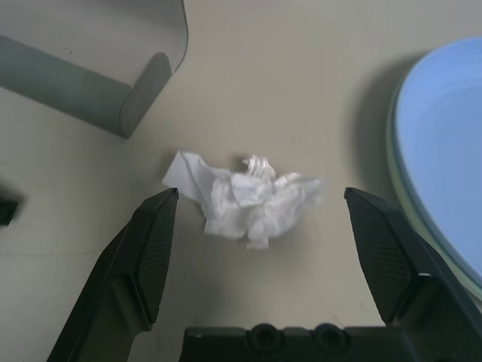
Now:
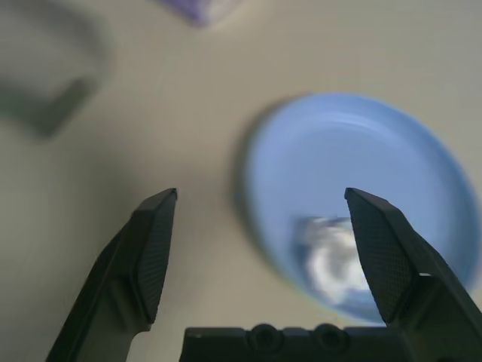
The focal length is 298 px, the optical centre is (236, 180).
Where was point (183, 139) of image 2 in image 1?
[282, 123]
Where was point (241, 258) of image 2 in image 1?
hidden
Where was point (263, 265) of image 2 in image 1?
hidden
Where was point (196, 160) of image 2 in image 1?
[303, 148]
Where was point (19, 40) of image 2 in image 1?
[77, 32]
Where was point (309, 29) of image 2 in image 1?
out of view
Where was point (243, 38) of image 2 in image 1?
out of view
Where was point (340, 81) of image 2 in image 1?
[460, 31]
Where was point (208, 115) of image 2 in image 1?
[307, 92]
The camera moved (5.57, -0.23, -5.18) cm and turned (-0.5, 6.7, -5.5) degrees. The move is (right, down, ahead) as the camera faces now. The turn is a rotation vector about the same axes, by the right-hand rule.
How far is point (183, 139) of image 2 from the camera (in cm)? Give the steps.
In image 1: (282, 123)
Lens distortion: small
Corrected for the turn = (282, 123) rotated by (0.5, -6.7, 5.5) degrees = (252, 124)
Parallax in x = 252 - 183 = 69 px
Pixels from centre = 252 - 236 = 16 px
Depth = (focal length * move right - pixels from centre * move ahead) / parallax = (298 * 5.57 - 16 * (-5.18)) / 69 = (1659.86 - (-82.88)) / 69 = 1742.74 / 69 = 25.3 cm
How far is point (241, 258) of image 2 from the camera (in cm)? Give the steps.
In image 1: hidden, so can't triangulate
Depth: about 22.3 cm
